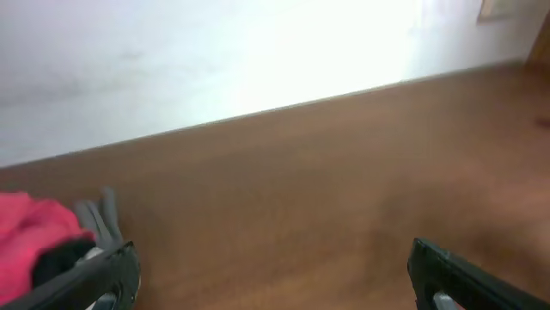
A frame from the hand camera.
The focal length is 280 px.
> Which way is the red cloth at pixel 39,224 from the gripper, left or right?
left
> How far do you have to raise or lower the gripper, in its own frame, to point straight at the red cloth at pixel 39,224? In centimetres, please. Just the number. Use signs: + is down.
9.6
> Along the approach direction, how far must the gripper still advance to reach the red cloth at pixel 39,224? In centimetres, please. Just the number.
12.9
